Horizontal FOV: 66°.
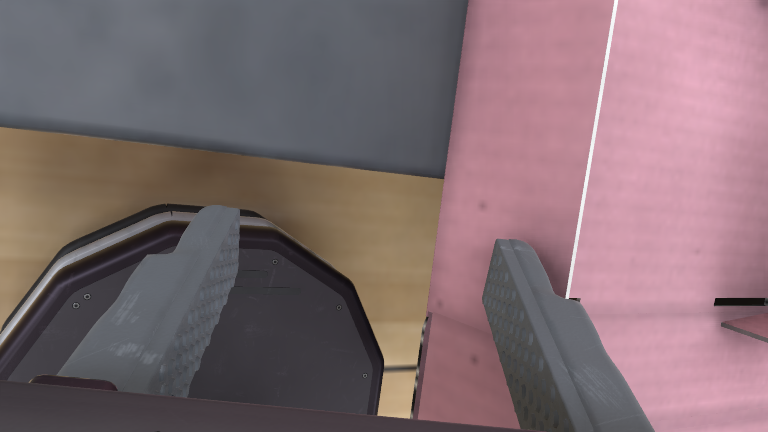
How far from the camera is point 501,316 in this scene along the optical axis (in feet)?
0.482

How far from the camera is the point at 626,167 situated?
0.219 metres

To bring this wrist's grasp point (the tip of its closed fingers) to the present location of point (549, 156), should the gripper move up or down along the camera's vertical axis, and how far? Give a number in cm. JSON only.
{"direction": "up", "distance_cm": 2.7}

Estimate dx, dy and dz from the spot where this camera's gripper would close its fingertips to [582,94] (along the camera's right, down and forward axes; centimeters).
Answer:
(5.7, -4.2, -0.9)

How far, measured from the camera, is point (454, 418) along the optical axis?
18.5 cm

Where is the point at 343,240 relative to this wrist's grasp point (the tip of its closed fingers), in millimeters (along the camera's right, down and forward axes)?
(-70, 35, 942)

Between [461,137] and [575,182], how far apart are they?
4.1cm

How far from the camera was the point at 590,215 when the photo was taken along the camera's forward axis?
215 millimetres

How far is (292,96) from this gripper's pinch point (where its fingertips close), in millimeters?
48

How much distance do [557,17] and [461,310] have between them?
8.9 centimetres

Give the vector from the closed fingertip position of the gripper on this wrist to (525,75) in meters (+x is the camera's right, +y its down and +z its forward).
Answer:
(0.045, -0.050, 0.003)

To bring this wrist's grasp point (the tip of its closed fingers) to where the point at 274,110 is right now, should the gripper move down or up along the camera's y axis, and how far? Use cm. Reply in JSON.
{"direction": "up", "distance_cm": 4.0}

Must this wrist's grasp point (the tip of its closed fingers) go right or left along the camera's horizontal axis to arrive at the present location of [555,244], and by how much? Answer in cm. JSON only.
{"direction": "right", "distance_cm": 5.1}

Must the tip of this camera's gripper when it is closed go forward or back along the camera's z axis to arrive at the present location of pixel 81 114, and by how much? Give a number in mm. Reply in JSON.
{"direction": "back", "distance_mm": 19}

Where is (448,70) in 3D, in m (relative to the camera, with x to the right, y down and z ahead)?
(0.020, -0.045, 0.184)

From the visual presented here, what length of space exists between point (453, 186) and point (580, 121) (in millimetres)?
45

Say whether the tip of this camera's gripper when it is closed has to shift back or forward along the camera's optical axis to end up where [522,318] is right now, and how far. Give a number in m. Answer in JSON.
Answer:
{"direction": "back", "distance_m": 0.033}

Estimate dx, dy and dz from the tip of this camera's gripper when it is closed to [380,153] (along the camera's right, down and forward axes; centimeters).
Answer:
(0.4, -2.9, 1.5)

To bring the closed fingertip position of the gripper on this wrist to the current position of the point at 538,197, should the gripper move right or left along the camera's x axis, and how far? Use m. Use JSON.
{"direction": "right", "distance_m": 0.048}

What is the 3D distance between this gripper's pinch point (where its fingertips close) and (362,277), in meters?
0.977
